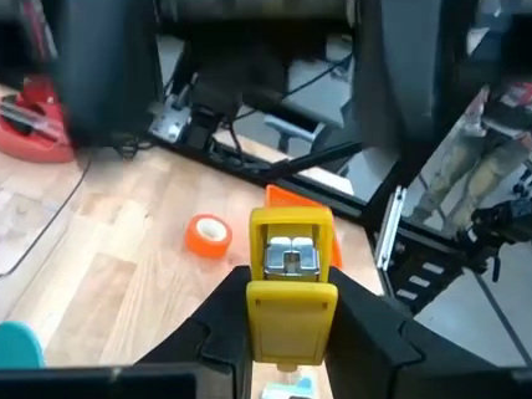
> Checking: how far is the tape roll near <208, 236> from my camera right now? No need to be exact. Don't use digits.
Fifty-three centimetres.
> Is the breadth of the tape roll near <208, 236> smaller than 10 centimetres? Yes or no?
Yes.
